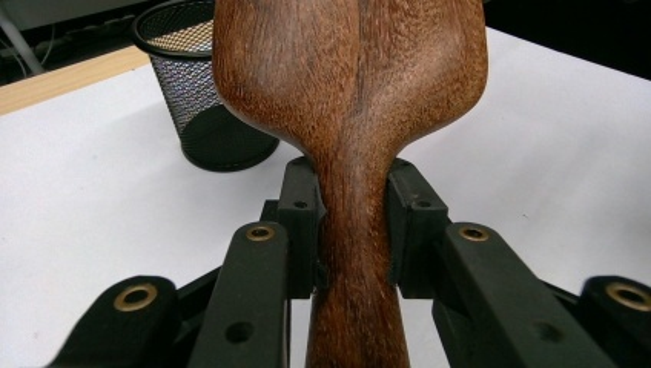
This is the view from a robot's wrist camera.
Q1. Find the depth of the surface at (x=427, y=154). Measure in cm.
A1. 28.0

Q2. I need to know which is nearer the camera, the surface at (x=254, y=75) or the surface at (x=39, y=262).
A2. surface at (x=254, y=75)

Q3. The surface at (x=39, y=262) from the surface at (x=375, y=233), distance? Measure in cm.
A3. 22.6

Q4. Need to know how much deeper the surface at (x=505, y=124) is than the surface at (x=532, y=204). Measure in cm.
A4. 6.3

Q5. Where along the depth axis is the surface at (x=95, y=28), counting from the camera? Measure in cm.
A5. 170.4

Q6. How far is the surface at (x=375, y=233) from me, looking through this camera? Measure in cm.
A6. 8.8

